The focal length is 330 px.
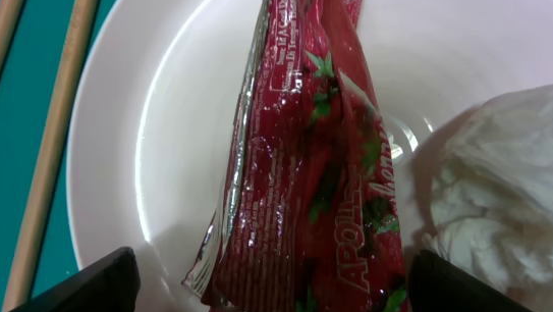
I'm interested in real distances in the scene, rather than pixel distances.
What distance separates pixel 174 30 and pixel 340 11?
0.191 ft

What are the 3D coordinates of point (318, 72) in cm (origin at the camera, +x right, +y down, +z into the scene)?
(1.0, -2.1, 8.2)

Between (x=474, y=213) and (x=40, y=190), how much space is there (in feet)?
0.492

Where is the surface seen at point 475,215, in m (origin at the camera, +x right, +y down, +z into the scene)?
(0.049, 0.015, 0.083)

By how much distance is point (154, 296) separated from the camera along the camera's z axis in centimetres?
11.0

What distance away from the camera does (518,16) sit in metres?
0.096

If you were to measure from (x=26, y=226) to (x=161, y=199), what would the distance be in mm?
62

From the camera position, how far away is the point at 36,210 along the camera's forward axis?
129mm

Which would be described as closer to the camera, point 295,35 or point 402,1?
point 295,35

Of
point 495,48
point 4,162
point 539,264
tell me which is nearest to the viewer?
point 539,264

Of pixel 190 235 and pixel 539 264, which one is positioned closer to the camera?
pixel 539 264

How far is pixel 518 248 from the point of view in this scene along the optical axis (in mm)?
76

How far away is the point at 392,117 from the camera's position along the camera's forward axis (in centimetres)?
10.4

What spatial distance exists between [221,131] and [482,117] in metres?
0.076

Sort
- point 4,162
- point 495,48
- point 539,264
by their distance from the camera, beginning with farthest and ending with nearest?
point 4,162 > point 495,48 > point 539,264

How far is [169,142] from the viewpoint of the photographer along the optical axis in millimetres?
115

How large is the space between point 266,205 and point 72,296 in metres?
0.045

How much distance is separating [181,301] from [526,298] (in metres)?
0.097

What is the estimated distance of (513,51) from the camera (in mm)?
97

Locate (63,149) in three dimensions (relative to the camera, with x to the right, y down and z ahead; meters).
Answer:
(-0.086, -0.003, 0.131)

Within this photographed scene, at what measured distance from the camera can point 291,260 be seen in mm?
82

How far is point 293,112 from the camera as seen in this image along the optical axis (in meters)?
0.083

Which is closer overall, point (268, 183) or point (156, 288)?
point (268, 183)
